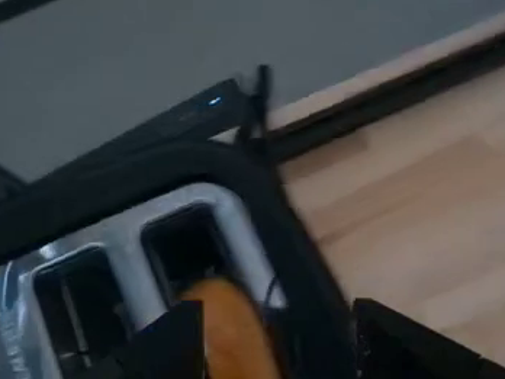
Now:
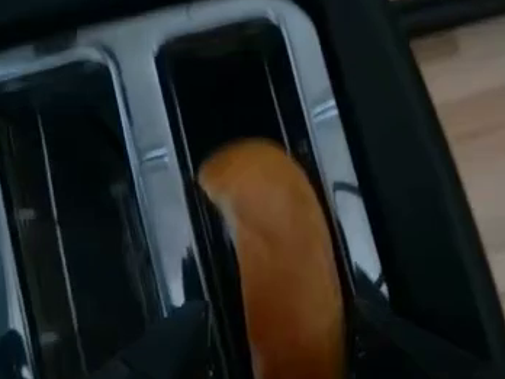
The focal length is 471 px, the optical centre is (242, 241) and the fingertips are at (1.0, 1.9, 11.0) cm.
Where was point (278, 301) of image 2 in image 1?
out of view
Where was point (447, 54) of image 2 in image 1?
[361, 148]
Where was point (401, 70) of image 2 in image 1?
[284, 221]
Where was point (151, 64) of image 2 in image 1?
[135, 242]
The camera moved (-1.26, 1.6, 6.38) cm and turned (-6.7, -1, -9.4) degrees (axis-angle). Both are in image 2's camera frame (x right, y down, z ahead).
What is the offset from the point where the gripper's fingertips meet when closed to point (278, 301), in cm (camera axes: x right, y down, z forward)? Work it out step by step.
Match in image 1: out of view, so can't triangulate
Depth ≈ 9.4 cm
Right of the camera = (x - centre x) × depth / focal length = (278 - 242) × 9.4 / 471 = 0.7 cm
Down from the camera = (y - centre y) × depth / focal length = (301 - 241) × 9.4 / 471 = 1.2 cm
Offset = (right, down, depth) - fingertips = (0.7, 1.2, 9.4) - (1.0, 1.9, 11.0) = (-0.3, -0.7, -1.6) cm
Between the fingers? maybe
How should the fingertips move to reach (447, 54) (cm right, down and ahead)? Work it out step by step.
Match in image 1: (361, 148)
Lens distortion: small
Corrected for the turn = (361, 148) rotated by (6.7, 1, 9.4) degrees = (392, 111)
Parallax in y = 111 - 54 = 57 px
Pixels from centre = 111 - 241 = -130 px
Depth = (focal length × move down - pixels from centre × move ahead) / parallax = (471 × 1.6 - (-130) × 6.38) / 57 = (753.6 - (-829.4)) / 57 = 1583 / 57 = 27.8 cm
Right of the camera ≈ 12.2 cm
Down from the camera ≈ -11.1 cm
Offset = (right, down, depth) - fingertips = (12.2, -11.1, 27.8) - (1.0, 1.9, 11.0) = (11.2, -13.0, 16.8) cm
Between the fingers? no
